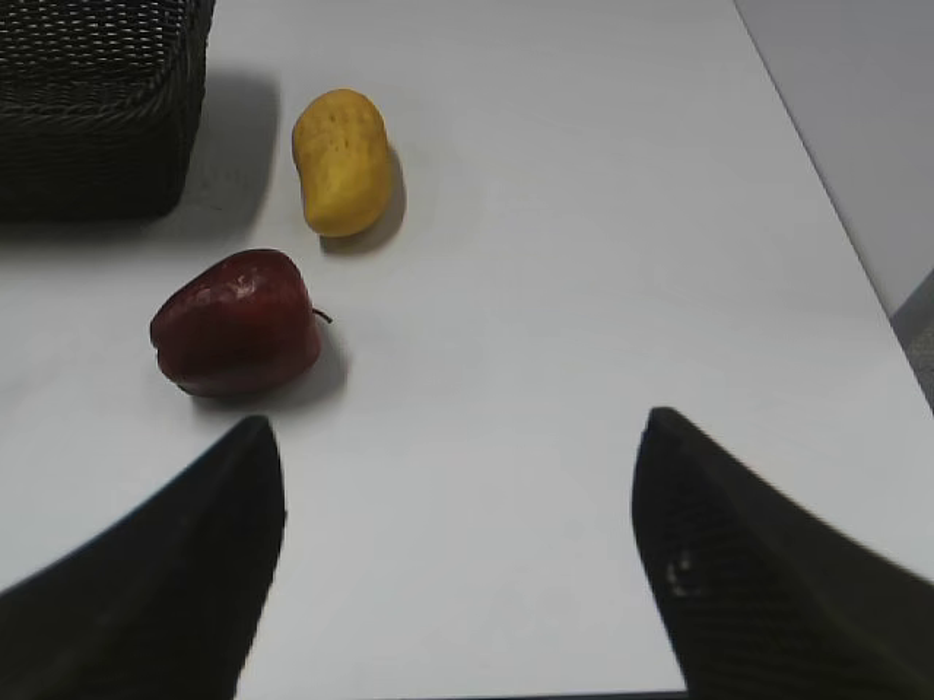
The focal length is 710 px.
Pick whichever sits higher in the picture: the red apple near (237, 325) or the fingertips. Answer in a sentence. In the picture, the red apple near (237, 325) appears higher than the fingertips.
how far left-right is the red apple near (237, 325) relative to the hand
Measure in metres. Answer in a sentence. It comes to 0.10 metres to the left.
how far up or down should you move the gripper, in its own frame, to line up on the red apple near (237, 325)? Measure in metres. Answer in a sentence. Move the gripper 0.07 metres down.
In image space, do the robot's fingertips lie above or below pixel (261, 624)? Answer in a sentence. The robot's fingertips appear above pixel (261, 624) in the picture.
